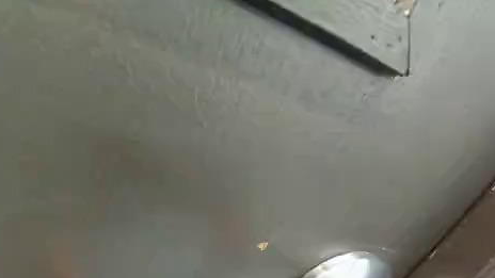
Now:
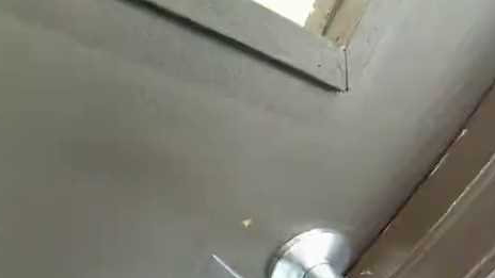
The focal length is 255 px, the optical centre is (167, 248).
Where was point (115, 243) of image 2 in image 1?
[94, 273]
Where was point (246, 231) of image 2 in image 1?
[262, 255]
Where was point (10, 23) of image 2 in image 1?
out of view
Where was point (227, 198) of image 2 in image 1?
[240, 217]
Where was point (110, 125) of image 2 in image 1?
[78, 119]
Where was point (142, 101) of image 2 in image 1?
[122, 86]
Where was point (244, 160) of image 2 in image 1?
[263, 167]
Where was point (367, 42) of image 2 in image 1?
[438, 8]
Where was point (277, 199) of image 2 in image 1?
[304, 217]
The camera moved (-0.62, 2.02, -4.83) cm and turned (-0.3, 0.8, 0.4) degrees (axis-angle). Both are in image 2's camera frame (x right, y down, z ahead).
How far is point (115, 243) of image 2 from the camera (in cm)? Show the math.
Same point in image 1: (94, 273)
Lens distortion: small
With the camera's turn undone = (94, 273) rotated by (0.3, -0.8, -0.4) degrees = (90, 272)
Parallax in y = 272 − 243 = 29 px
Pixels from centre = 272 − 248 = 24 px
Depth = (focal length × move down − pixels from centre × move ahead) / parallax = (255 × 2.02 − 24 × (-4.83)) / 29 = (515.1 − (-115.92)) / 29 = 631.02 / 29 = 21.8 cm
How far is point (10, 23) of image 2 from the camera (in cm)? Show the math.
Same point in image 1: out of view, so can't triangulate
Depth ≈ 12.8 cm
